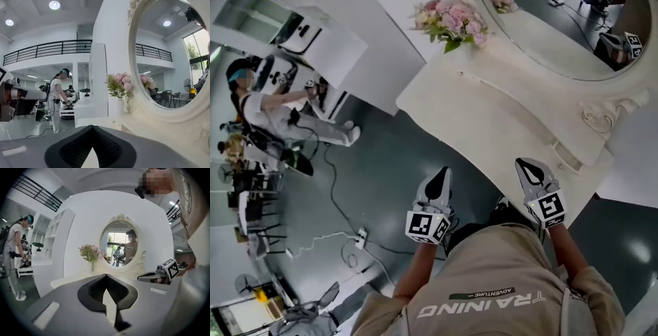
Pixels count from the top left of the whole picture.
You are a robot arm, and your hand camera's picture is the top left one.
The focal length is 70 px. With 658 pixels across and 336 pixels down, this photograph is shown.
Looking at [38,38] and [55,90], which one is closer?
[55,90]

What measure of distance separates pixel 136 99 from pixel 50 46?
4.35 meters

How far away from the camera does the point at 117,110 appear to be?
52.6cm

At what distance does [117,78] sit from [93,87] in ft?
2.53

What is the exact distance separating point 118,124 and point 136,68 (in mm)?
404

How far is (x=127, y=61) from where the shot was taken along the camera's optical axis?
0.55m

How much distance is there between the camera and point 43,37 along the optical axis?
2.92 metres

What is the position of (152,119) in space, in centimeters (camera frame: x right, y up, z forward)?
(24.4, -17.4, 32.9)

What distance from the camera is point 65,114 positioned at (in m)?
1.10

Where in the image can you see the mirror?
[171,50]

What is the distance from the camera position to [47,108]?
46.92 inches

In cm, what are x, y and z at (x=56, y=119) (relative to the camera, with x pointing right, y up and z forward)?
(-98.3, -72.9, 123.6)

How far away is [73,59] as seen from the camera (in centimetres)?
316.4

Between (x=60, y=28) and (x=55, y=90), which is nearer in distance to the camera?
(x=55, y=90)

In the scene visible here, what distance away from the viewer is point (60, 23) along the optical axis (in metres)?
3.22

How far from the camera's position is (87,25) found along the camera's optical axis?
3855 mm

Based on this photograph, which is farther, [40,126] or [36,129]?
[40,126]

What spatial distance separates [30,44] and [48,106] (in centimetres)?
430.3
